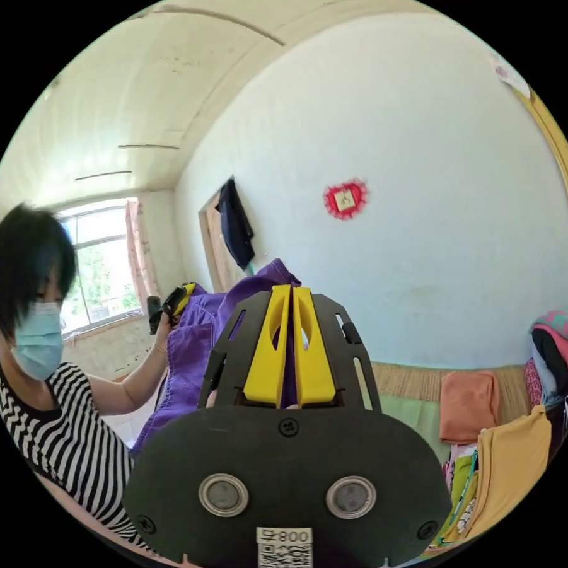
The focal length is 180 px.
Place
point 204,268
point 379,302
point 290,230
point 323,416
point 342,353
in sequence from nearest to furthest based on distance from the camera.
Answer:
point 323,416 → point 342,353 → point 379,302 → point 290,230 → point 204,268

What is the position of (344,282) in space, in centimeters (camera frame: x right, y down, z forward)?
(43.8, -1.2, 123.5)

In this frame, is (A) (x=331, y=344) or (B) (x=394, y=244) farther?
(B) (x=394, y=244)

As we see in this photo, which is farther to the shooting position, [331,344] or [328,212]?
[328,212]

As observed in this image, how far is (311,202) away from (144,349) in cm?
397.7

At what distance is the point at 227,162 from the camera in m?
1.803

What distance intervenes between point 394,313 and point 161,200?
4.553m

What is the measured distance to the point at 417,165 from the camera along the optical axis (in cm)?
73.3

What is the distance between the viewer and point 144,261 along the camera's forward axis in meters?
2.907

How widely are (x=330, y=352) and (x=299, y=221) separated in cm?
140.6

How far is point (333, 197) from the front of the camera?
3.737ft

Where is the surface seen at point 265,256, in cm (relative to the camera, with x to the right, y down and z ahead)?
(-18.5, -26.7, 171.9)

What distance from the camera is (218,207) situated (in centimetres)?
185.6

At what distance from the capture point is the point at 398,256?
953 millimetres

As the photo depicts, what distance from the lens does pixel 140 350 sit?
277.5cm

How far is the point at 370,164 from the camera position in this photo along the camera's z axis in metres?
0.911

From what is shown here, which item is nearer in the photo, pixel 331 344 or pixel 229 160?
pixel 331 344

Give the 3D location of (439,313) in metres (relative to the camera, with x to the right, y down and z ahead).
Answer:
(0.961, 0.174, 0.827)

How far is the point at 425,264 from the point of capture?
851 millimetres

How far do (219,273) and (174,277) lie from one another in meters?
1.507

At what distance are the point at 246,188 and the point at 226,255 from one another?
0.933 meters

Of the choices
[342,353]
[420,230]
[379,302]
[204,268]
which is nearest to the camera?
[342,353]

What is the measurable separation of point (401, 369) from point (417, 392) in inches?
9.82
